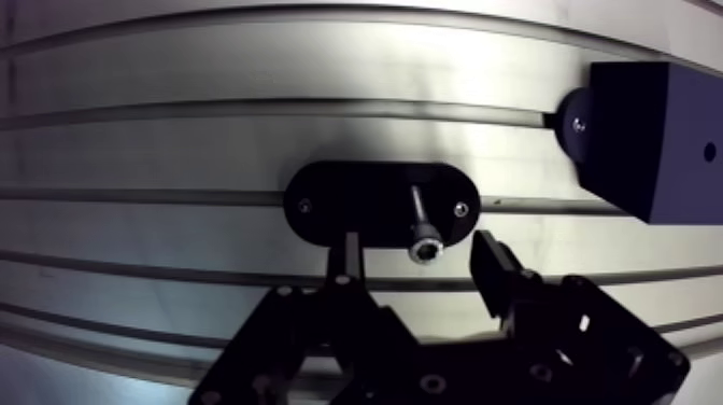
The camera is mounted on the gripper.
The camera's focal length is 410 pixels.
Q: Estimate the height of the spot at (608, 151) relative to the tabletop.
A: around 2.8 centimetres
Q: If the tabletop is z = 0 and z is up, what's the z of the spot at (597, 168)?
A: around 2.0 centimetres
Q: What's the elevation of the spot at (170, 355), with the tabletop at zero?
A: around 0.0 centimetres
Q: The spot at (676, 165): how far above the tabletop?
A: around 7.0 centimetres
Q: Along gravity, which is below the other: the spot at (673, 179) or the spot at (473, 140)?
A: the spot at (473, 140)
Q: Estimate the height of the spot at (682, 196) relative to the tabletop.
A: around 7.0 centimetres
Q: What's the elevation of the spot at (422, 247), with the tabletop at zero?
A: around 5.0 centimetres
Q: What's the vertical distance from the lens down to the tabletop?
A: around 21.4 centimetres
